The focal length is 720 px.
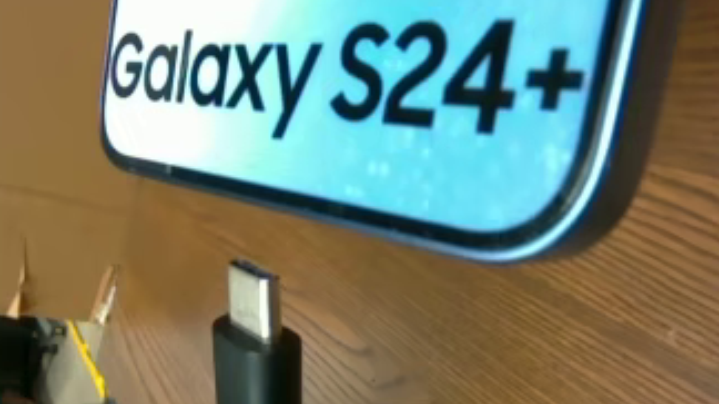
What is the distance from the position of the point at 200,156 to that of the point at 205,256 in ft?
2.014

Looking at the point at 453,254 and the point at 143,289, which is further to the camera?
the point at 143,289

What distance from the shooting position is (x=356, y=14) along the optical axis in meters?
0.071

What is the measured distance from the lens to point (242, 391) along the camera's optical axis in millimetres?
79

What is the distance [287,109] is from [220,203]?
614mm

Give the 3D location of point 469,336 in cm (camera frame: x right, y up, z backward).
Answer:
(6.1, -7.7, -41.4)

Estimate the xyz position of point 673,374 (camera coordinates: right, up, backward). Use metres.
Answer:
(0.135, -0.075, -0.323)

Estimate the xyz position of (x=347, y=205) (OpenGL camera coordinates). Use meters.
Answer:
(-0.001, 0.000, -0.069)

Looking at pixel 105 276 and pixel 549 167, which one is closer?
pixel 549 167

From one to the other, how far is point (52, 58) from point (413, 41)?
0.763 m

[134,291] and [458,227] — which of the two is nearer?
[458,227]

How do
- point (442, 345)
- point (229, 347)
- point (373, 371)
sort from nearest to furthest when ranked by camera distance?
point (229, 347)
point (442, 345)
point (373, 371)

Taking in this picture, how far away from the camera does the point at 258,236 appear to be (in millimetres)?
614

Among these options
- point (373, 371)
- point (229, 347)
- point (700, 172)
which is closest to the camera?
point (229, 347)

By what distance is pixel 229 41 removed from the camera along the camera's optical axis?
0.083 meters

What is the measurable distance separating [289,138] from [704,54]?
1.040 feet

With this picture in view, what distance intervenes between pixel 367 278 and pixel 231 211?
209 mm

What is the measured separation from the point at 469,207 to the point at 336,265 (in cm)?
46.5

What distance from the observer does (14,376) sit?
3.161 m

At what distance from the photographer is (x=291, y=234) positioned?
0.575 m

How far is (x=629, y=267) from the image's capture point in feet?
1.148

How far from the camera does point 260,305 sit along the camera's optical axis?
0.079 meters

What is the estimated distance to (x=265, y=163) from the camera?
77 millimetres
